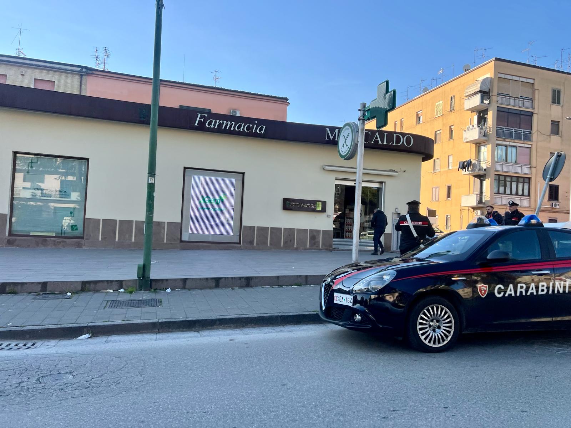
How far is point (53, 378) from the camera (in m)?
4.12
